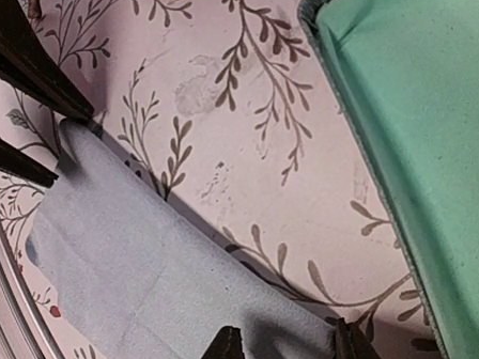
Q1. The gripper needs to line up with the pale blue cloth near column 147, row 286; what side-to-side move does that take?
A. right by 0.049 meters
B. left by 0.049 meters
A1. B. left by 0.049 meters

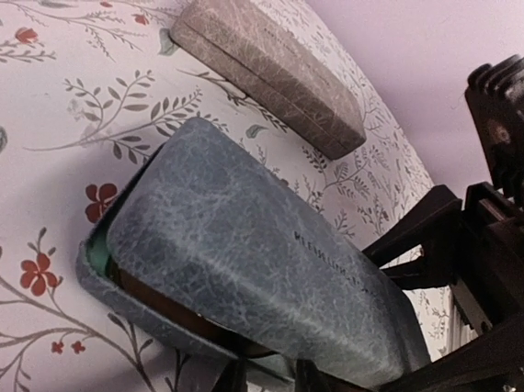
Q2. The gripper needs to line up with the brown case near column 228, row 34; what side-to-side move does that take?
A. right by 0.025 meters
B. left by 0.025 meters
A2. B. left by 0.025 meters

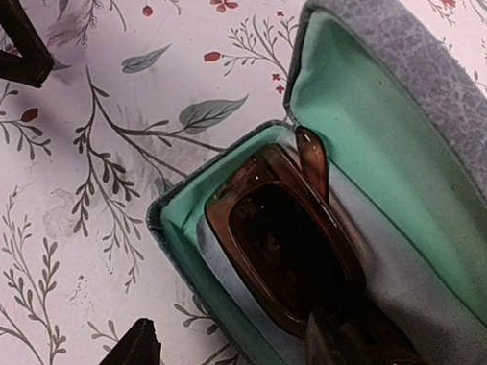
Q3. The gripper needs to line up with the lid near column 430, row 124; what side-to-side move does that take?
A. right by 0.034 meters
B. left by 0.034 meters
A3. A. right by 0.034 meters

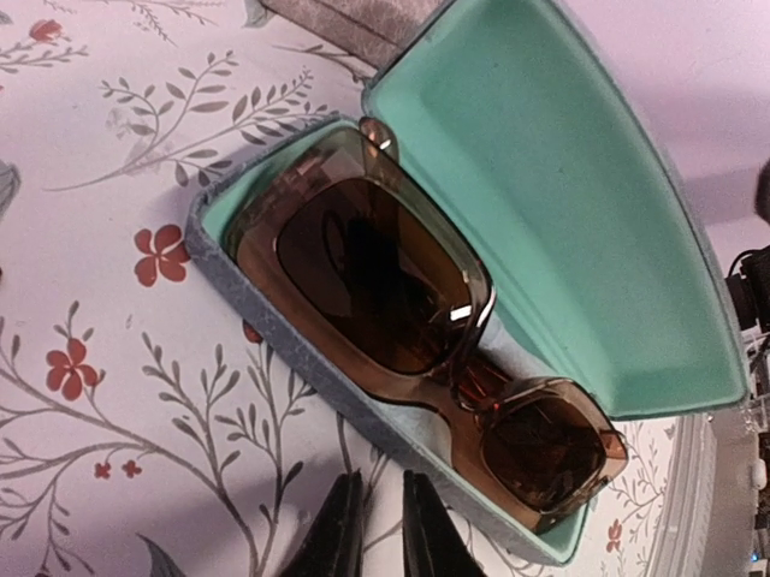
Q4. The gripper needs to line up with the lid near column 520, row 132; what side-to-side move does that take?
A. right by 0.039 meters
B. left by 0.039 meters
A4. A. right by 0.039 meters

